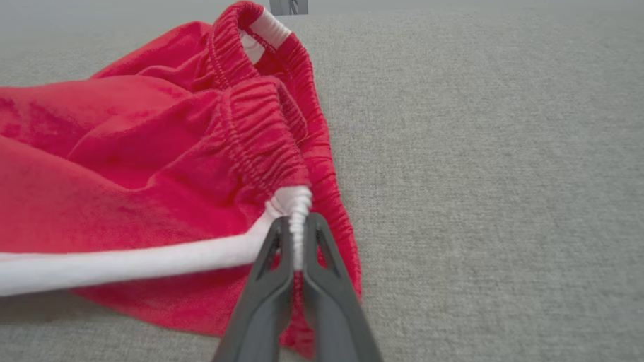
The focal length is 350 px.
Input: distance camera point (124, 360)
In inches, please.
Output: 4.1 inches
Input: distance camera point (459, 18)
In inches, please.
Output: 12.2 inches
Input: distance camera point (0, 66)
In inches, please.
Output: 10.8 inches
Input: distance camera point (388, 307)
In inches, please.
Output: 4.7 inches
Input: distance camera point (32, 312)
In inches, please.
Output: 4.5 inches
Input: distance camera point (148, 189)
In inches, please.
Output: 4.6 inches
